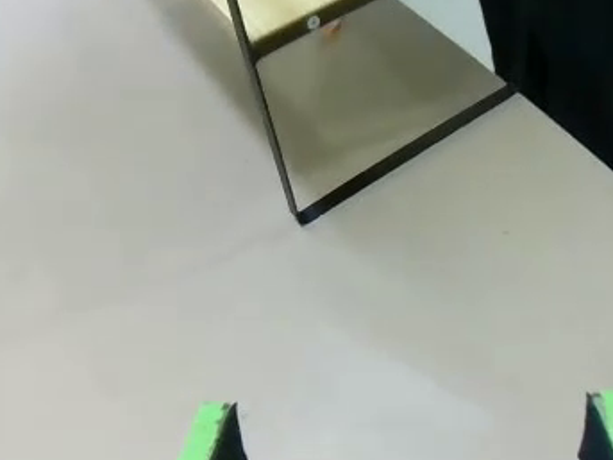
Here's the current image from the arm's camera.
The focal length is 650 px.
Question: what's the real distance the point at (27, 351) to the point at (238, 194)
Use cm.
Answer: 19.5 centimetres

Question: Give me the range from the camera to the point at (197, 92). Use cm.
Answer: 54.4 centimetres

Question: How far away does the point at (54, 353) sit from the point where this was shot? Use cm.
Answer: 43.1 centimetres

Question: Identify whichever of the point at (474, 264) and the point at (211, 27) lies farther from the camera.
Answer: the point at (211, 27)

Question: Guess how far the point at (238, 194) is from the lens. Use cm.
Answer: 47.6 centimetres

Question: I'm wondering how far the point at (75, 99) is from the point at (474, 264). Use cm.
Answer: 39.0 centimetres

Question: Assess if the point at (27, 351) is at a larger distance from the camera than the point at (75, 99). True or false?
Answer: false

